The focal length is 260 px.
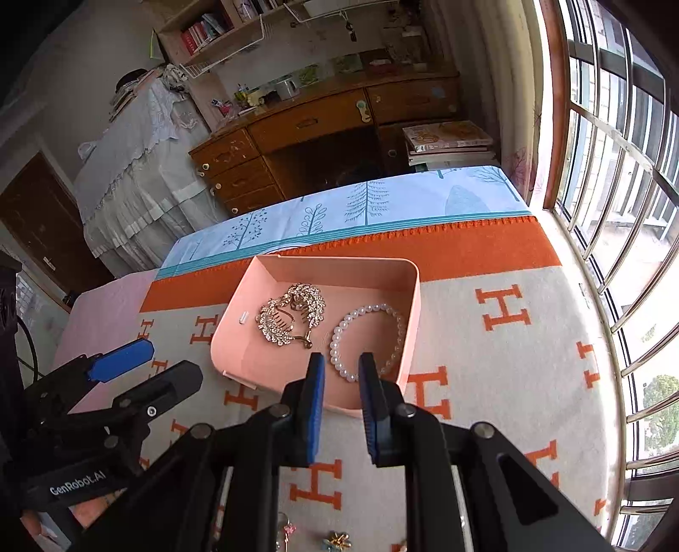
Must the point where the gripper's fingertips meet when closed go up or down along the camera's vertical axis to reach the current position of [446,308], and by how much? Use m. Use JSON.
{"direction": "up", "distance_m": 0.022}

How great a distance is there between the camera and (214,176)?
1.048m

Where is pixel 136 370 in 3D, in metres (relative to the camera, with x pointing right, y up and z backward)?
(-0.330, -0.127, -0.310)

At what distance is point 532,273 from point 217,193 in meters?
1.323

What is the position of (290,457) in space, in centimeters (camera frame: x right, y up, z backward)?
(-1.5, -4.9, -6.5)

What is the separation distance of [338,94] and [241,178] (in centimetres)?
59.5

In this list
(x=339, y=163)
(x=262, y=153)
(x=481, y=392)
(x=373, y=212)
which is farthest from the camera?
(x=339, y=163)

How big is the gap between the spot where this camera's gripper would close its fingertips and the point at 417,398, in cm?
9.5

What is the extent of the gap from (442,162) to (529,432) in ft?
2.278

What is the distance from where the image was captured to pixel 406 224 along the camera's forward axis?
0.985 feet

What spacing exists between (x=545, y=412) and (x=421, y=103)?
0.953 m

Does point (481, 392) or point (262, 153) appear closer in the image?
point (481, 392)

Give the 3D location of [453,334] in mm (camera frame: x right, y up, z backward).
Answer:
(96, -36, -206)

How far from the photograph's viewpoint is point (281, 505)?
0.528 ft

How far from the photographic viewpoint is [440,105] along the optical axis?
693 mm

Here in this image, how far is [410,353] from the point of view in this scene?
193 millimetres

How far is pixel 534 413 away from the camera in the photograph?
0.143 metres

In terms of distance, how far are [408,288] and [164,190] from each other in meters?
1.327

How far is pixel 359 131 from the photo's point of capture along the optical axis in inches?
37.69

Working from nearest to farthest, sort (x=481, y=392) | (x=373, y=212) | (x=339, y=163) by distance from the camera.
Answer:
(x=481, y=392)
(x=373, y=212)
(x=339, y=163)

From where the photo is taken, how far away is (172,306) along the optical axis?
36.4 centimetres

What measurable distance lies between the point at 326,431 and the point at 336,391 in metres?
0.036

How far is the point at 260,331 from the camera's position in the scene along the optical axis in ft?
0.887

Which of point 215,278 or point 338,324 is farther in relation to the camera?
point 215,278

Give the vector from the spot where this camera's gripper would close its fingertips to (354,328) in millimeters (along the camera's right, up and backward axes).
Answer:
(12, 3, -109)

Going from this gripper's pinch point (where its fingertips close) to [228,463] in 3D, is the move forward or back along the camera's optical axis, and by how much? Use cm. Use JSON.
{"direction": "back", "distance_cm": 6.8}

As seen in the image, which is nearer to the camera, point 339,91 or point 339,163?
point 339,91
